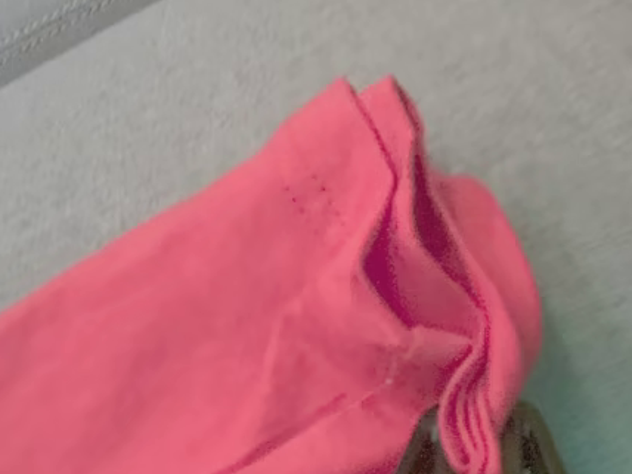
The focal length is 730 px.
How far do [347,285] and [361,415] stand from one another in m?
0.020

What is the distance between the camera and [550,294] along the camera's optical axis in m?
0.124

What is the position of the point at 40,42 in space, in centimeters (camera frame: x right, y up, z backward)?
(-14.6, 10.3, -45.8)

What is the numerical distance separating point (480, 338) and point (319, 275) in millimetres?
29

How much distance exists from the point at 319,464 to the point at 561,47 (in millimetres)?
113

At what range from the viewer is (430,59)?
0.185m

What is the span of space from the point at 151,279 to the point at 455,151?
6.7 centimetres

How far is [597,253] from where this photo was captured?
0.125 metres

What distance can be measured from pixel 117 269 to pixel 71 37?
0.343 m

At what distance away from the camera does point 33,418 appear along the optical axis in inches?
5.37

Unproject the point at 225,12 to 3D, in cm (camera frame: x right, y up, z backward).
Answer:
(-2.7, 7.1, -26.1)

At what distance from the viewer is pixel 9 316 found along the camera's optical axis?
151 mm

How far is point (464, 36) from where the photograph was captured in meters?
0.186

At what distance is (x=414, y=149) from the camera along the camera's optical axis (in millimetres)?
124

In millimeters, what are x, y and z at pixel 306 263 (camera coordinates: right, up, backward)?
(-1, -5, -126)

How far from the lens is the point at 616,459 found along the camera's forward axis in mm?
99

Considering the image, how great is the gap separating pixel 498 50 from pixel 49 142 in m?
0.141

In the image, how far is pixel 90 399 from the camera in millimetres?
132
